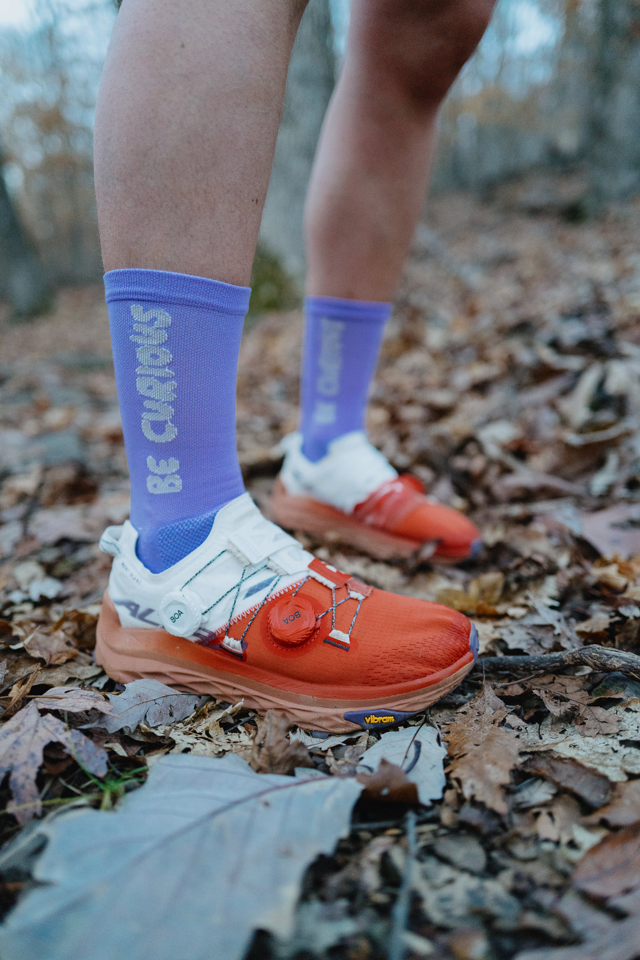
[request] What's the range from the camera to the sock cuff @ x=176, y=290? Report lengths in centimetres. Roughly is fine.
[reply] 42
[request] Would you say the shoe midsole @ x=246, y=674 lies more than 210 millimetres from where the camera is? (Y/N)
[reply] Y
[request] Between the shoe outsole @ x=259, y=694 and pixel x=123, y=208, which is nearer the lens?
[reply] pixel x=123, y=208
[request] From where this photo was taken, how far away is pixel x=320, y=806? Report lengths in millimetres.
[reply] 369
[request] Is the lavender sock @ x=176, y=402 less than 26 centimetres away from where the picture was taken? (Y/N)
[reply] N
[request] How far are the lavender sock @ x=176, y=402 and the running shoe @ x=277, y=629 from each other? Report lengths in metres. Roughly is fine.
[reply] 0.17
